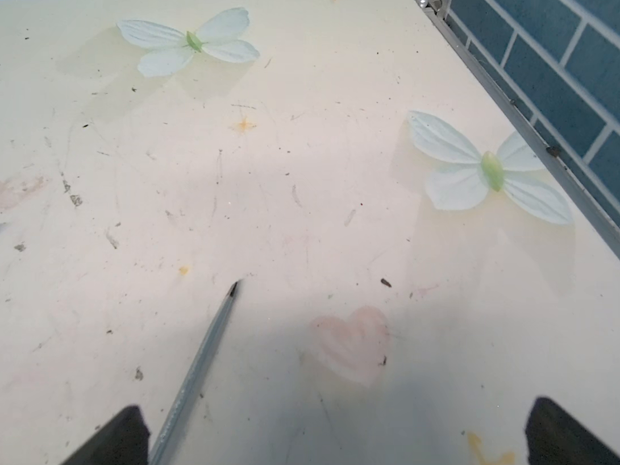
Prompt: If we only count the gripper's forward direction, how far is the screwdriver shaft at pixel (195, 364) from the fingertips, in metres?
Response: 0.053

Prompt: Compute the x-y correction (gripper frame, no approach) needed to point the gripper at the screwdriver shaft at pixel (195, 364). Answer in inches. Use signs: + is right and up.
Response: -2.2, -1.6

